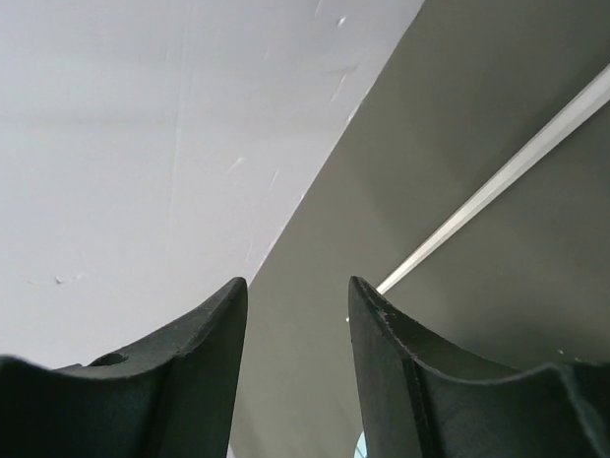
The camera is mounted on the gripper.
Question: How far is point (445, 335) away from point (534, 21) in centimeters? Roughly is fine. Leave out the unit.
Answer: 15

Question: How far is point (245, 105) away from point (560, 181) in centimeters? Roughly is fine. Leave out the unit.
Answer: 13

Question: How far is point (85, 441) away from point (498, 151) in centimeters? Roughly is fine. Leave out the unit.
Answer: 16

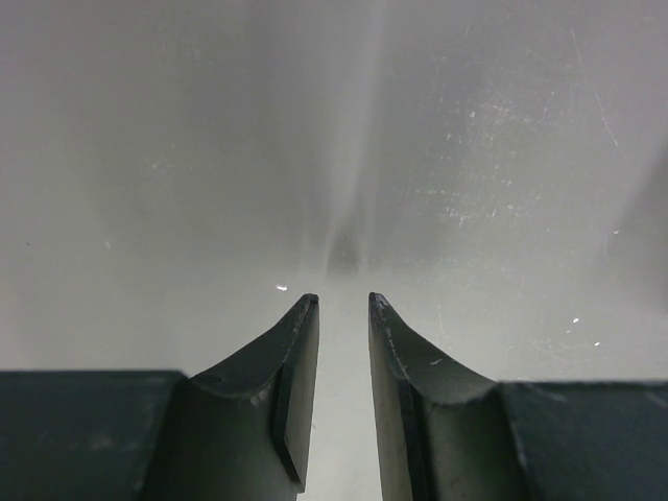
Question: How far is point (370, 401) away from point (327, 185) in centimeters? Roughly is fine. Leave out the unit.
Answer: 12

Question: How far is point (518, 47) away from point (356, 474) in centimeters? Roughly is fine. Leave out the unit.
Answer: 24

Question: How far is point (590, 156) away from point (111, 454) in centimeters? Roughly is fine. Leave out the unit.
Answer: 16

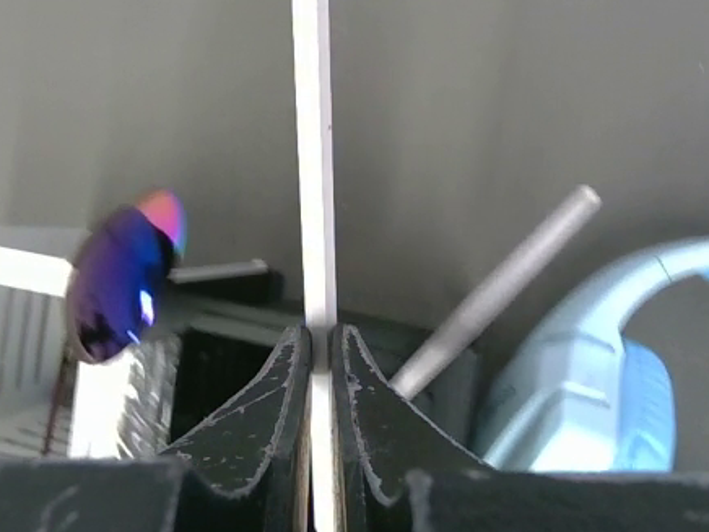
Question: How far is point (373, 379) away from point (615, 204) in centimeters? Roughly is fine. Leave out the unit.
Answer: 23

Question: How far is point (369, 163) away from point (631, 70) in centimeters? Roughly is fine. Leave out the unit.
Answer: 13

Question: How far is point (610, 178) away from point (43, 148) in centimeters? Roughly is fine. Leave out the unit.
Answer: 30

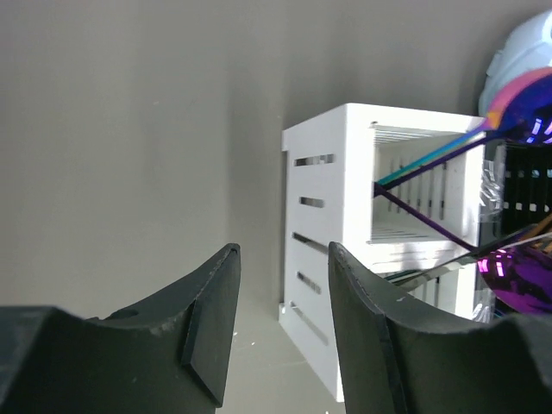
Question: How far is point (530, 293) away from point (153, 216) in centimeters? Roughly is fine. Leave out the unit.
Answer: 28

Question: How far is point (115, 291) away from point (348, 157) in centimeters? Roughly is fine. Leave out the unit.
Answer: 23

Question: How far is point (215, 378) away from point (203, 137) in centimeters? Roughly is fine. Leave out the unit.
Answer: 24

